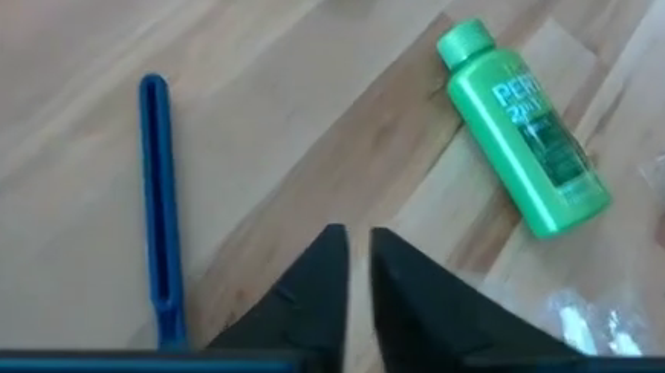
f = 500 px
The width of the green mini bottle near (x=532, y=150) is 3.5 cm.
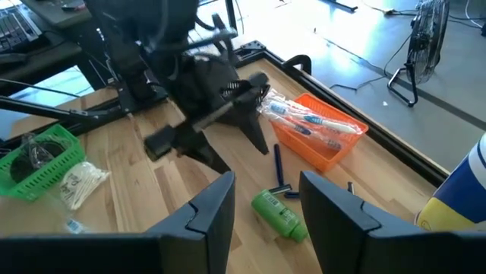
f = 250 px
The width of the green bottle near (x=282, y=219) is 3.8 cm.
